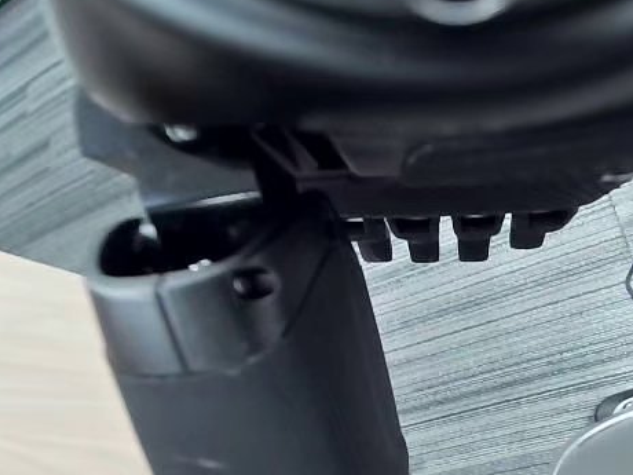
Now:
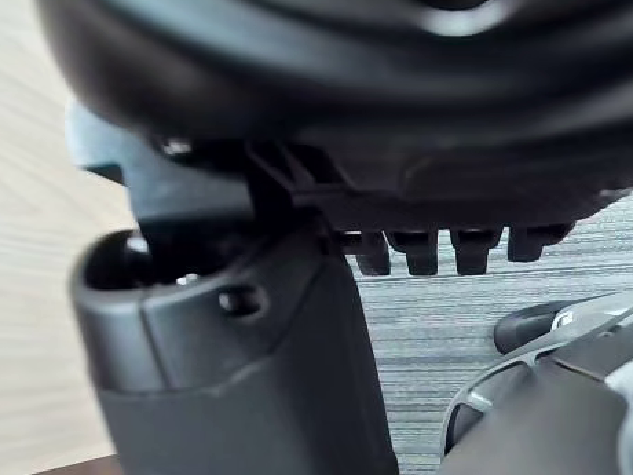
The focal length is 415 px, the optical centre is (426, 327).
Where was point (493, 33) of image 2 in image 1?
on the gripper
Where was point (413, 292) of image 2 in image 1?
[428, 438]
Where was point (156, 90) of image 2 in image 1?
on the gripper
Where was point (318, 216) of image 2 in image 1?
on the gripper
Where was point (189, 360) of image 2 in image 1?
moved
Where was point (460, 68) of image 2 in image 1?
on the gripper
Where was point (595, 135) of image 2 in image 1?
on the gripper
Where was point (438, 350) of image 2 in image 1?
out of view
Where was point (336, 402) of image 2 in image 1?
on the gripper
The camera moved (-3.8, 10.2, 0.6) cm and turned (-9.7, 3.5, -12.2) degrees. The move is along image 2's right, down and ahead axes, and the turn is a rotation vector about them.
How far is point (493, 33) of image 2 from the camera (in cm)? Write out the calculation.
In image 1: it moves with the camera, so can't triangulate
Estimated depth ≈ 3.9 cm
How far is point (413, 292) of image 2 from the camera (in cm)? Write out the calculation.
In image 1: (428, 438)
Lens distortion: small
Without the rotation = (428, 438) rotated by (9.7, -3.5, 12.2) degrees = (388, 361)
Parallax in y = 361 - 292 = 69 px
Pixels from centre = 361 - 327 = 34 px
Depth = (focal length · move down - pixels from centre · move ahead) / parallax = (415 · 10.2 - 34 · 0.6) / 69 = (4233 - 20.4) / 69 = 4212.6 / 69 = 61.1 cm
